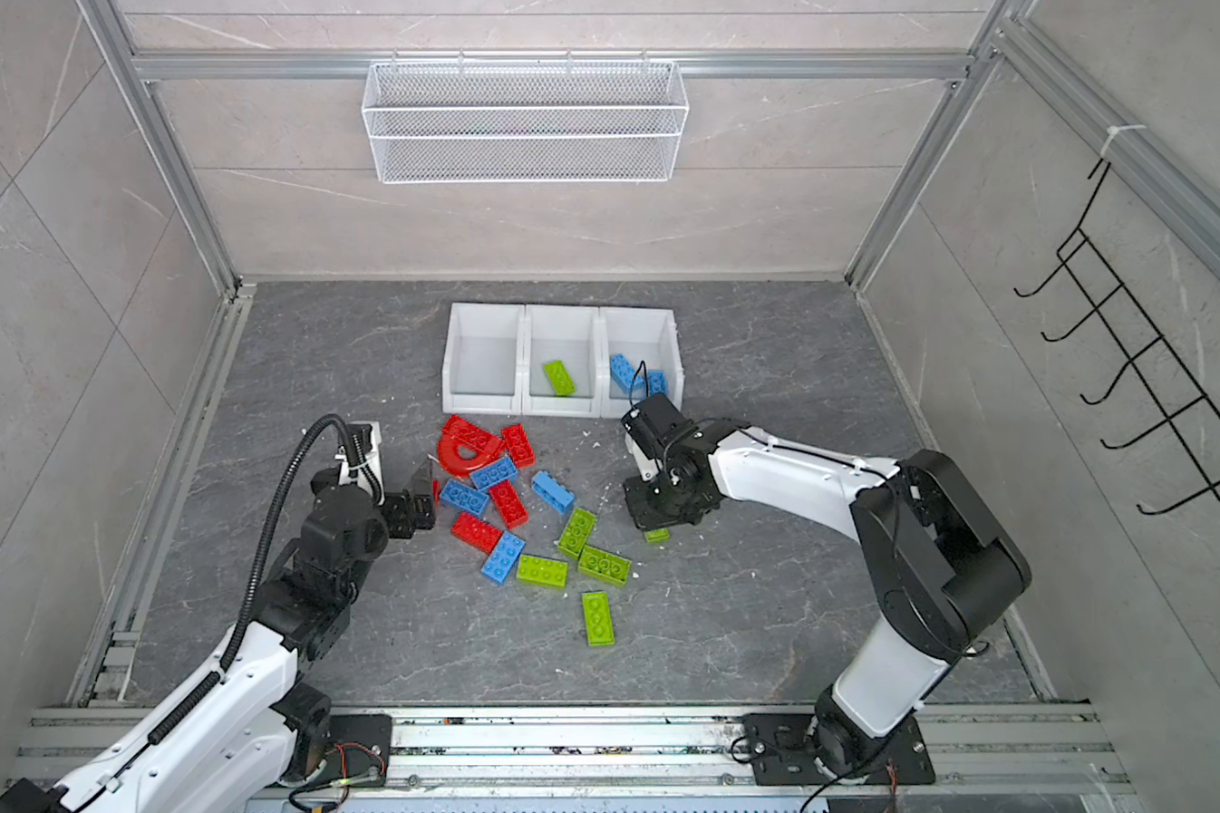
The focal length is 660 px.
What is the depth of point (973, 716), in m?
0.789
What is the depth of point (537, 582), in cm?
86.6
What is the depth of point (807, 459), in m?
0.583
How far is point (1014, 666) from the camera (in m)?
0.819
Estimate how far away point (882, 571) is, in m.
0.497
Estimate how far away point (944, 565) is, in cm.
47.6
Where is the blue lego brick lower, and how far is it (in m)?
(499, 561), 0.881 m
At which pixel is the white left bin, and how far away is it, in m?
(482, 372), 1.088 m
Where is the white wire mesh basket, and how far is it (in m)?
(622, 130), 0.897 m
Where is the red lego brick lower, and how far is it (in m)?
(477, 532), 0.901 m
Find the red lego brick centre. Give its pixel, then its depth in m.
(502, 493), 0.936 m
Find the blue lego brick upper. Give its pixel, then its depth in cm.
(500, 470), 95.8 cm
